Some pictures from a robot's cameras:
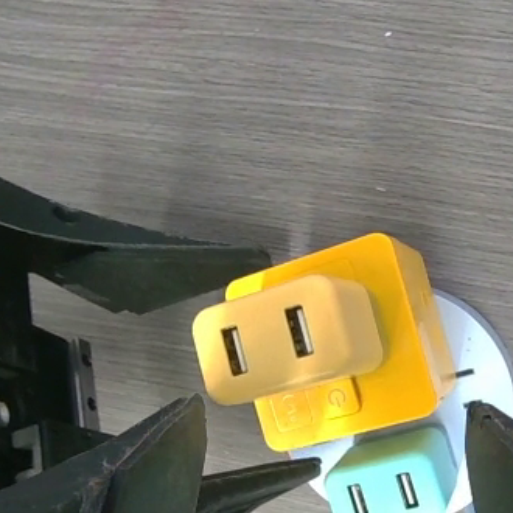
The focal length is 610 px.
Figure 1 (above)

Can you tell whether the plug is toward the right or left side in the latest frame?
Right.

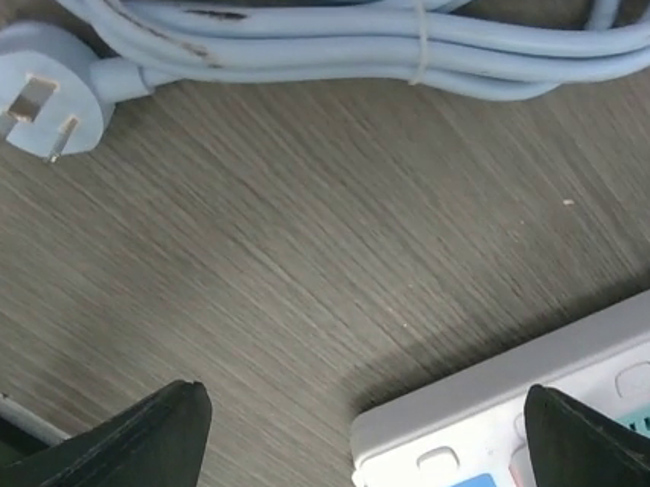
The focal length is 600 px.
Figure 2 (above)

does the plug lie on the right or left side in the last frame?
Left.

